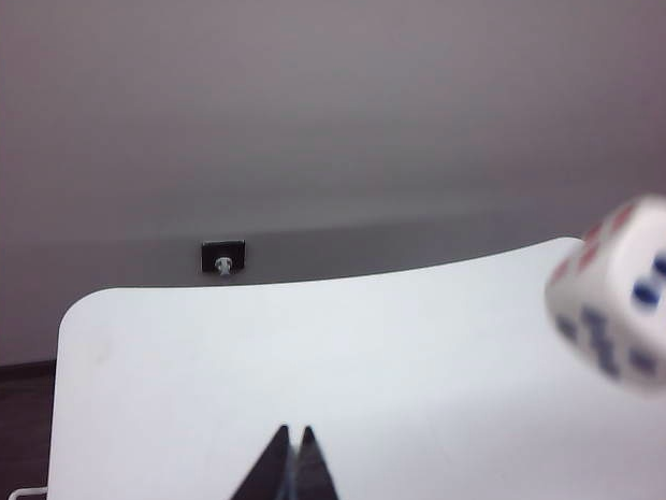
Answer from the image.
Q: Please report how much more distance separates the camera from the spot at (259, 193) than from the spot at (167, 136).
A: 2.3 centimetres
B: 13.6 centimetres
C: 7.5 centimetres
D: 4.1 centimetres
A: B
Q: Determine the distance from the spot at (259, 193) to the spot at (625, 59).
A: 73.7 centimetres
B: 453.8 centimetres
C: 135.0 centimetres
D: 247.5 centimetres
A: A
Q: What's the camera depth reading for the spot at (134, 144)?
A: 376.9 centimetres
B: 223.8 centimetres
C: 132.9 centimetres
D: 79.0 centimetres
A: D
Q: Checking: how far is the spot at (358, 40) from the spot at (134, 144)?
A: 39.0 centimetres
B: 9.6 centimetres
C: 78.8 centimetres
D: 19.3 centimetres
A: A
Q: Is the camera closer to the spot at (358, 40) than to the spot at (625, 59)?
A: Yes
B: No
A: A
Q: Compare the depth of the spot at (120, 327) and the spot at (208, 275); which is closer to the camera?
A: the spot at (208, 275)
B: the spot at (120, 327)
A: B
Q: How far do you reckon the spot at (208, 275) is from the spot at (167, 136)?
A: 69.2 centimetres
B: 35.8 centimetres
A: B
